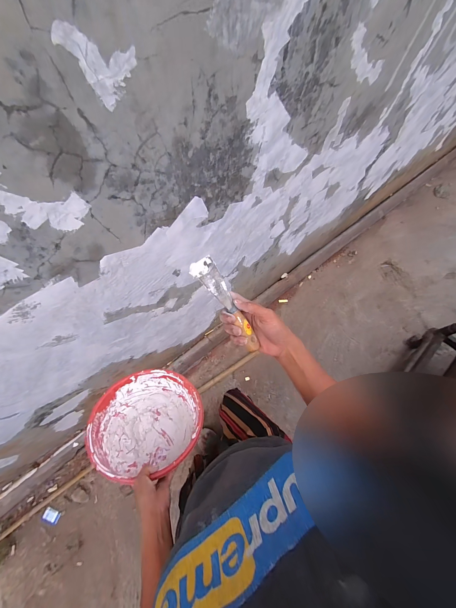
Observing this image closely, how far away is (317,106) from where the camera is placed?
603mm

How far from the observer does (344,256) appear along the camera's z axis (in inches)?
68.91

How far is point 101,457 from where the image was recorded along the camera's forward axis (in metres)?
0.560

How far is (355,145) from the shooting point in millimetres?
896

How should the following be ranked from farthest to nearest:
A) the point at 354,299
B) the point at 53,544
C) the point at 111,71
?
the point at 354,299
the point at 53,544
the point at 111,71

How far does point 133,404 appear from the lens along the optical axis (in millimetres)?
707

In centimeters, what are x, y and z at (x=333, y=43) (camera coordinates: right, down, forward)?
(20.9, -51.3, 49.9)

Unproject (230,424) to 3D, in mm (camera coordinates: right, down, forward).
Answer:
(9, 365, 764)

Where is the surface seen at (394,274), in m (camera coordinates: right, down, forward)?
(1.120, -0.202, 1.708)

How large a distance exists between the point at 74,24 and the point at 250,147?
0.372 meters

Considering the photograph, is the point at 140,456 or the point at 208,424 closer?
the point at 140,456

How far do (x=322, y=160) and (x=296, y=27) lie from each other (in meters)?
0.436

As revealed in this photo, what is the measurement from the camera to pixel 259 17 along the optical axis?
37.2 cm

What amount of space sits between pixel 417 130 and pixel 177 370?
167.4 cm

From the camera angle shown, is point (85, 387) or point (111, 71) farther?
point (85, 387)

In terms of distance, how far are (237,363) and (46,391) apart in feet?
2.890

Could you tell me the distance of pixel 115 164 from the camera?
39.2cm

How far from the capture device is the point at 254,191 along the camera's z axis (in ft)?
2.283

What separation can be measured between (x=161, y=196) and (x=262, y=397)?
1153 mm

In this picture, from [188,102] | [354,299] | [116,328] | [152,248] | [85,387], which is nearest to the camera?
[188,102]

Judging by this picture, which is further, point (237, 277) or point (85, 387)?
point (237, 277)

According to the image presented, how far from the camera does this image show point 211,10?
328 millimetres

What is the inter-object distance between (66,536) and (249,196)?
5.148 ft
